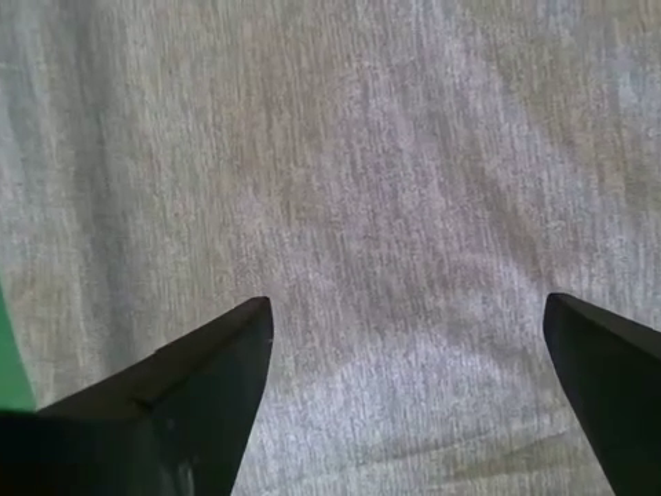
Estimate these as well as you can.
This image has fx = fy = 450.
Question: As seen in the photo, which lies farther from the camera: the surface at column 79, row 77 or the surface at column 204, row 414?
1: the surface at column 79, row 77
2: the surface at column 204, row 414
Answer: 1

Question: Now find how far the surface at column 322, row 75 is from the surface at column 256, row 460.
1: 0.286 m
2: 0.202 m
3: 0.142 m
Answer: 3

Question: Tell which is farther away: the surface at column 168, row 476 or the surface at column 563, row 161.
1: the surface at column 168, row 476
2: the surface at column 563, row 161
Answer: 2

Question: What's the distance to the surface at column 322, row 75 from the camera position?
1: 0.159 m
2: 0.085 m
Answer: 1

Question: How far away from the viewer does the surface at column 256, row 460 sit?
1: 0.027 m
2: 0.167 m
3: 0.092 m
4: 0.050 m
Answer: 2

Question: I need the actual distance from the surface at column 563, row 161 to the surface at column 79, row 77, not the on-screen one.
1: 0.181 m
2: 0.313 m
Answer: 1

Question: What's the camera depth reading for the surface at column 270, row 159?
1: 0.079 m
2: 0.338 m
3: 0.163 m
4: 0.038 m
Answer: 3

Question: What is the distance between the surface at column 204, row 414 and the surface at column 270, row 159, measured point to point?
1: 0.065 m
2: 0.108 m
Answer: 2

